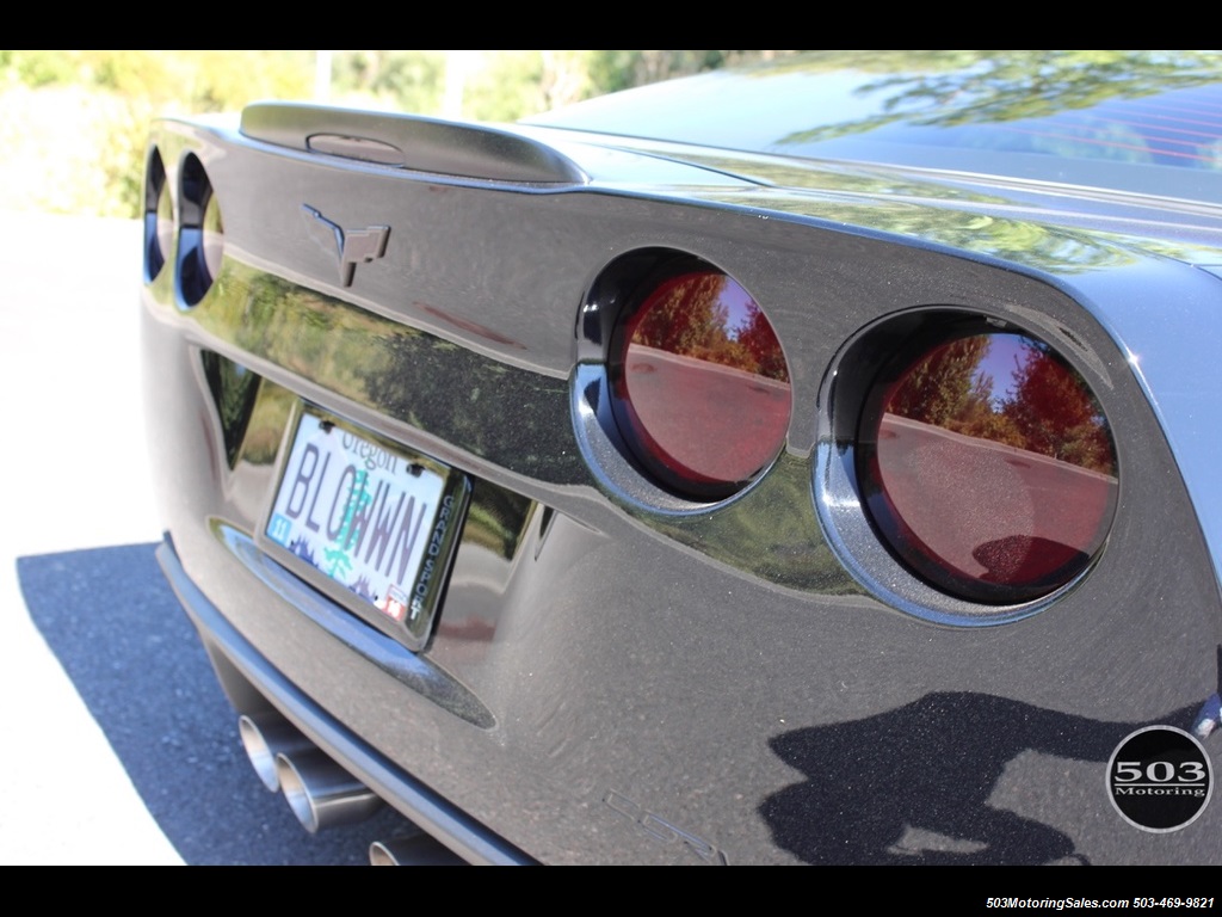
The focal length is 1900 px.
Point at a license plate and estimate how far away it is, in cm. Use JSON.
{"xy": [366, 522], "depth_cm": 223.6}
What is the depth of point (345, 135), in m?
2.268
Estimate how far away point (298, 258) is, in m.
2.328
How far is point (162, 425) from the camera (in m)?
2.676
